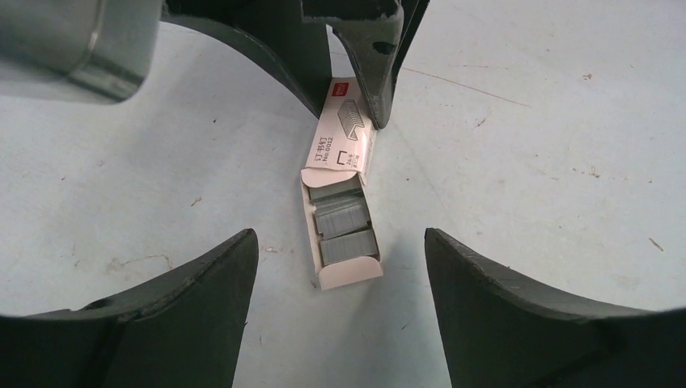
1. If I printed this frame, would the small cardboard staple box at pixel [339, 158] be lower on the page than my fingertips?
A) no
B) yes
A
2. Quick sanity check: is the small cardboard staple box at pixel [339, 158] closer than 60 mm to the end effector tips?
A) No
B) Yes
B
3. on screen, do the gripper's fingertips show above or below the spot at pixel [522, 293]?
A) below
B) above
B
